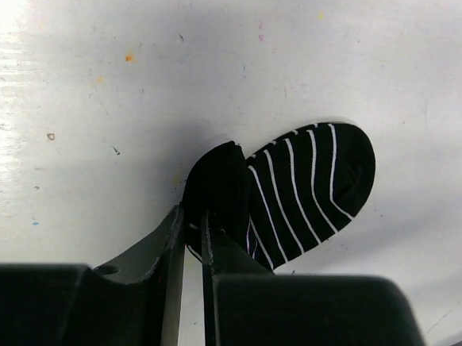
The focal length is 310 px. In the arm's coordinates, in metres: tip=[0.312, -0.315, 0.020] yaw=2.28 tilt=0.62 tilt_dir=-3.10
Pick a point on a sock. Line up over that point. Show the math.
Sock: at (313, 174)
Where the gripper would land: (191, 209)
Gap right in the picture: about 0.074 m
Gap up in the picture: about 0.006 m
Picture right, in the arm's axes = (cos(yaw), sin(yaw)) = (cos(2.28), sin(2.28)) = (-0.651, 0.759)
Picture up, in the arm's axes = (-sin(yaw), cos(yaw)) = (-0.759, -0.651)
Move = gap right * picture right + gap up * picture up = 0.074 * (-0.651, 0.759) + 0.006 * (-0.759, -0.651) = (-0.053, 0.052) m
Goal = tip + move = (0.312, -0.315) + (-0.053, 0.052) = (0.259, -0.263) m
Length of the move = sqrt((-0.053)^2 + 0.052^2) = 0.074 m
Already lined up (within 0.02 m)? 0.074 >= 0.02, so no
